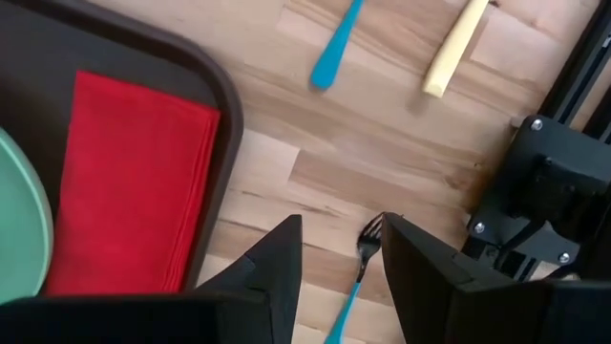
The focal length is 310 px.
**Question:** need to line up on the pale yellow handle, how much each way
Roughly is fine.
**Answer:** right by 0.11 meters and up by 0.06 meters

**Question:** Relative to the hand, does the fork fall on the left or right?
**Answer:** right

**Question:** How far is it, along the gripper's heading, from the fingertips to the pale yellow handle? Roughly is fine.
**Answer:** approximately 0.19 meters

**Question:** Along the approach direction, how far must the gripper still advance to reach the spoon? Roughly is fine.
**Answer:** approximately 0.19 meters

**Question:** Determine the axial distance between the fingertips and the fork. Roughly is fine.
**Answer:** approximately 0.17 meters

